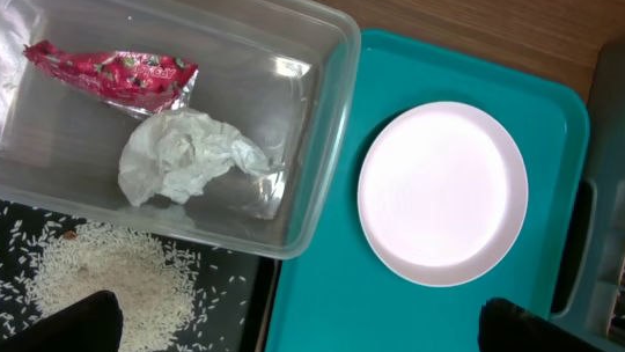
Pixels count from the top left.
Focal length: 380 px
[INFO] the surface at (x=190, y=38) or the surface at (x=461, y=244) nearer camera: the surface at (x=190, y=38)
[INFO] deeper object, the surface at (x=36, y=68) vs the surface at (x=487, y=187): the surface at (x=487, y=187)
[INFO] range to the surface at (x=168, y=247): 351 millimetres
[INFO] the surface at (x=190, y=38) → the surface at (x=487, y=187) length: 340 millimetres
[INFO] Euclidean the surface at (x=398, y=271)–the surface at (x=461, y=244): 79 millimetres
